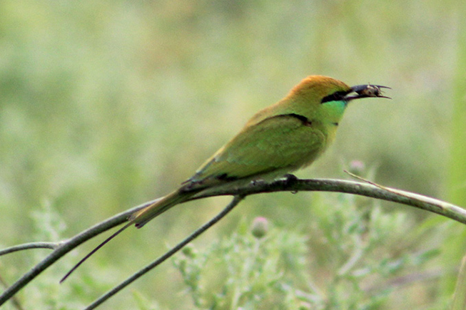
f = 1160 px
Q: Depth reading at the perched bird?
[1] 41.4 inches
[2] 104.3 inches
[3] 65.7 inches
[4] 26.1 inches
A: 4
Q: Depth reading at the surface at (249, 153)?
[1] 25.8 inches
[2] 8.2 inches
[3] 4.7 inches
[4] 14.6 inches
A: 1
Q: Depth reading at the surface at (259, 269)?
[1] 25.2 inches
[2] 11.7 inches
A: 1
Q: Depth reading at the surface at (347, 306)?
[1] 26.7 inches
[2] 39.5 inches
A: 1
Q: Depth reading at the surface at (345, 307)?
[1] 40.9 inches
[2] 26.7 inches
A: 2
